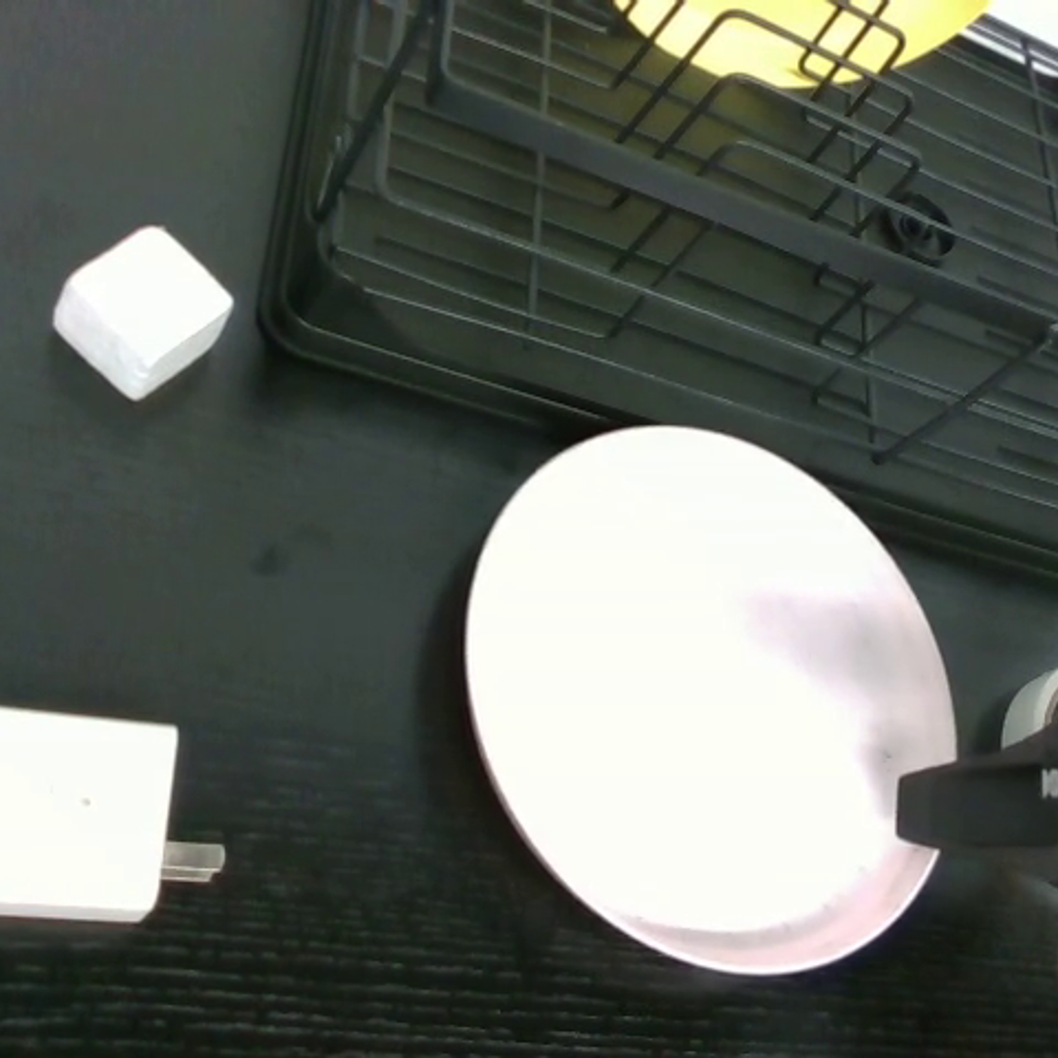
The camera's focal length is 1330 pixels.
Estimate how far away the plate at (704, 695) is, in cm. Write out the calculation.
Actual size ≈ 19.5 cm
Edges: (710, 433), (710, 968)
Apparent size = 968 − 433 = 535 px
Distance = focal length × actual size / apparent size = 1330 × 19.5 / 535 = 48.5 cm
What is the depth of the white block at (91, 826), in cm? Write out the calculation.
Actual size ≈ 5.0 cm
Edges: (87, 919), (97, 719)
Apparent size = √((97 − 87)² + (919 − 719)²) = 200 px
Distance = focal length × actual size / apparent size = 1330 × 5.0 / 200 = 33.2 cm
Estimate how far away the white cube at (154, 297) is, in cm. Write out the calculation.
Actual size ≈ 4.7 cm
Edges: (88, 364), (194, 258)
Apparent size = √((194 − 88)² + (364 − 258)²) = 150 px
Distance = focal length × actual size / apparent size = 1330 × 4.7 / 150 = 41.7 cm
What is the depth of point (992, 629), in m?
0.566
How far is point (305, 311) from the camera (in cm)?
45.3
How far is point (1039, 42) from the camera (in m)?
0.756
